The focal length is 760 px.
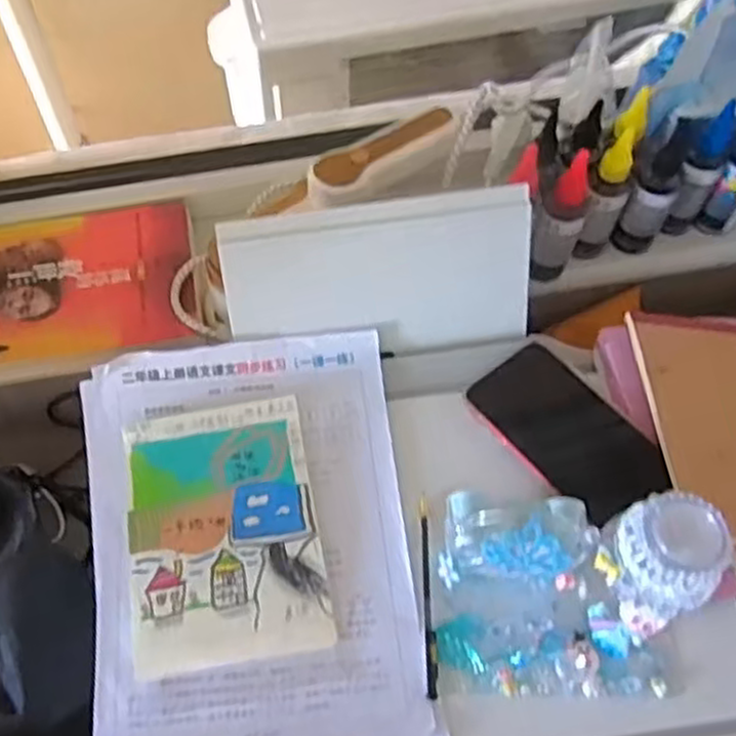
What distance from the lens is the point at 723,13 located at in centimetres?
62.0

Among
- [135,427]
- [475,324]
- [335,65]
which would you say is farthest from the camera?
[335,65]

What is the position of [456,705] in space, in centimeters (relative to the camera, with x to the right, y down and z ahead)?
(5.4, 21.1, 46.3)

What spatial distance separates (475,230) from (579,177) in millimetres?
94

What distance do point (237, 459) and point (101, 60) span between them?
1.049m

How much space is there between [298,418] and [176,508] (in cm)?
10.9

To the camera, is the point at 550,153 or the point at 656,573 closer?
the point at 656,573

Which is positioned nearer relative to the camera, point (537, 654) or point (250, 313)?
point (537, 654)

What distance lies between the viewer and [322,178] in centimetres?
60.7

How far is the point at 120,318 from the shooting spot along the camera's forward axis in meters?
0.619

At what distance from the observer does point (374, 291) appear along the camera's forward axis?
59.3cm

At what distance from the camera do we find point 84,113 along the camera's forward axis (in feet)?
4.628

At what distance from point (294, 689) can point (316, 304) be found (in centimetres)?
27.8

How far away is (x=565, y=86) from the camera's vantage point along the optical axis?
2.247 ft

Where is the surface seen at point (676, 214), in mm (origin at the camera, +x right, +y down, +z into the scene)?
(259, -126, 690)

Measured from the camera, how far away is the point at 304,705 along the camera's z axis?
46.0 cm

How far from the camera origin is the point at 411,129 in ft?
2.056

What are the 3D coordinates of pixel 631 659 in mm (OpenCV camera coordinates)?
(165, 187, 483)

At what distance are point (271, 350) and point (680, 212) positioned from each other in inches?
14.72

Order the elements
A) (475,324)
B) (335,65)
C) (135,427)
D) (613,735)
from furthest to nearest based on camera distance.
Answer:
(335,65), (475,324), (135,427), (613,735)

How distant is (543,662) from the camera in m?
0.477

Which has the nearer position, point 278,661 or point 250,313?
point 278,661

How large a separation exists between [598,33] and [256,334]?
373 millimetres
